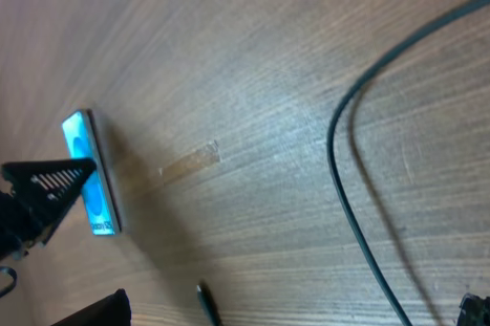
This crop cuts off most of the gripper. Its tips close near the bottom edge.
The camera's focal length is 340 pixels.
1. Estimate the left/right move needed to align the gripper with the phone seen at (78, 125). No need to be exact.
10 inches to the left
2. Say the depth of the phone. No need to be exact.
15 inches
